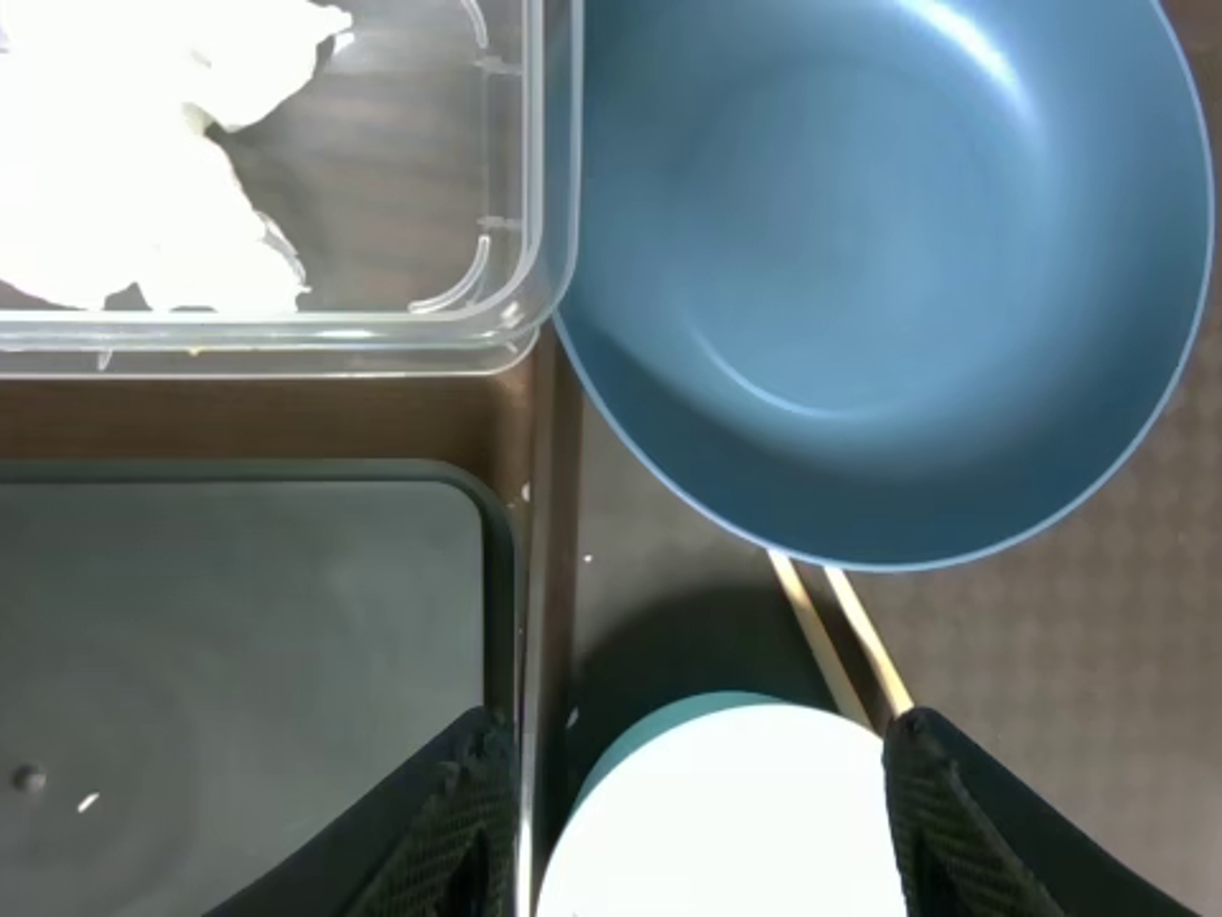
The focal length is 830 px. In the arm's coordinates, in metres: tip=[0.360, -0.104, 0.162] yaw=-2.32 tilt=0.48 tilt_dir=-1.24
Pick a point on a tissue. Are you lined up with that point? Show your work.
Tissue: pixel (105, 205)
Where the gripper would land: (563, 549)
Offset right in the image ~ -0.113 m
Offset up in the image ~ 0.090 m
Image right, in the arm's axes = (cos(yaw), sin(yaw)) = (cos(-2.32), sin(-2.32)) = (-0.681, -0.732)
Image up, in the arm's axes = (-sin(yaw), cos(yaw)) = (0.732, -0.681)
Move = offset right * image right + offset up * image up = -0.113 * (-0.681, -0.732) + 0.090 * (0.732, -0.681) = (0.143, 0.021) m
Goal = tip + move = (0.360, -0.104) + (0.143, 0.021) = (0.503, -0.083) m
Distance to move = sqrt(0.143**2 + 0.021**2) = 0.145 m
Lined up (within 0.02 m)? 0.145 >= 0.02, so no
